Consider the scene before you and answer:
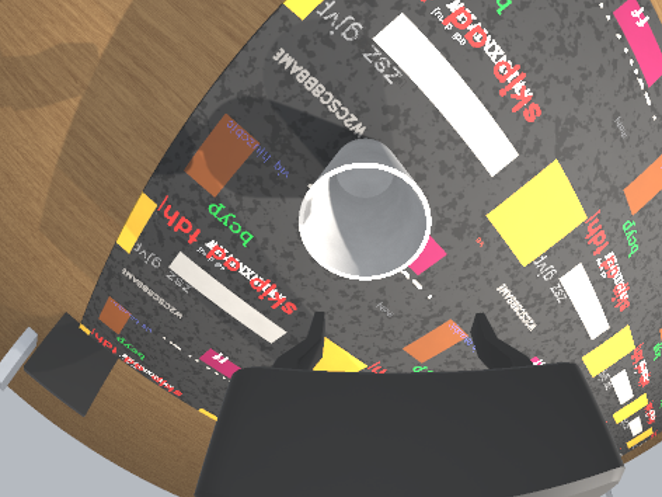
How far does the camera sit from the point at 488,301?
1.251 ft

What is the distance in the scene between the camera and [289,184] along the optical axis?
12.83 inches

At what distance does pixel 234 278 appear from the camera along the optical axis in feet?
1.30

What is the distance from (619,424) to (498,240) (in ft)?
2.48

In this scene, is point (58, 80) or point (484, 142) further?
point (58, 80)

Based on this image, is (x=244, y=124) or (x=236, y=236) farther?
(x=236, y=236)

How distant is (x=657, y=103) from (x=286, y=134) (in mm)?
402

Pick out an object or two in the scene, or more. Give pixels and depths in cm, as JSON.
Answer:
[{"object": "cup", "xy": [365, 214], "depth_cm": 30.0}]

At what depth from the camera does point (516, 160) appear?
28.9 centimetres

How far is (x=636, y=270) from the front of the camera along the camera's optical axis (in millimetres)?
337

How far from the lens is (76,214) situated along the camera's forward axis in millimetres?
1098

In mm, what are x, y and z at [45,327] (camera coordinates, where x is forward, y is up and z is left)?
(1573, -496, 1768)

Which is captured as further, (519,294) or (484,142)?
(519,294)

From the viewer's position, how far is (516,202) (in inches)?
12.27

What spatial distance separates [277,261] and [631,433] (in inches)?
42.60

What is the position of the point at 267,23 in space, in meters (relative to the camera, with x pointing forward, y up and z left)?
(0.245, 0.191, 0.056)

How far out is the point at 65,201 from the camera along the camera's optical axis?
107.1 centimetres

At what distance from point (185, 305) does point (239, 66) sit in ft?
1.01
